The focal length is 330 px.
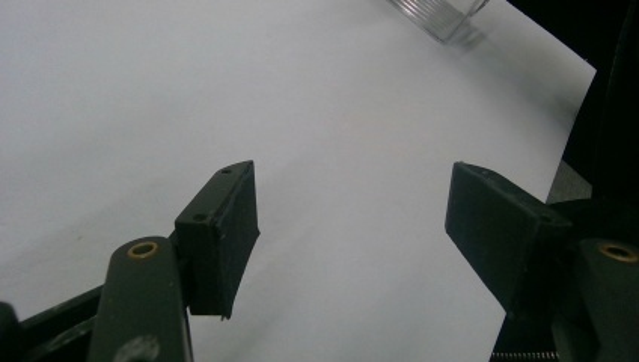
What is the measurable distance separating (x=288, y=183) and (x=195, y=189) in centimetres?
5.2

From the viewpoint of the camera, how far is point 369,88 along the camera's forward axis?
0.864 feet

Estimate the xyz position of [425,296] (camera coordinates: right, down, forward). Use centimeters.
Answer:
(6.0, 6.5, 18.6)

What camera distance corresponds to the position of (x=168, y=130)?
18.2cm

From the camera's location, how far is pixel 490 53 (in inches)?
14.61

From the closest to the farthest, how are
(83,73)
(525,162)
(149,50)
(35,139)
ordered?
(35,139), (83,73), (149,50), (525,162)

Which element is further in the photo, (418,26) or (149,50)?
(418,26)

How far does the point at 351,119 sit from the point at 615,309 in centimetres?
19.7

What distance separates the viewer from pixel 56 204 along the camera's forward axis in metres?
0.14

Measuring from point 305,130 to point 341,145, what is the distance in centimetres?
2.6

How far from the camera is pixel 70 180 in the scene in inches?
5.95

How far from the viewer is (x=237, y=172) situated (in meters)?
0.10

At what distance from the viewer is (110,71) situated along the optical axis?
18.8 centimetres

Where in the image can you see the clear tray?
(440, 15)

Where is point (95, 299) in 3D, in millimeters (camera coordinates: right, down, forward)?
(-45, 24, 65)

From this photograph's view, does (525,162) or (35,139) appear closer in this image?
(35,139)

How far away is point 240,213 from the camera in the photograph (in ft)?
0.29

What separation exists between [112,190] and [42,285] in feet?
0.15
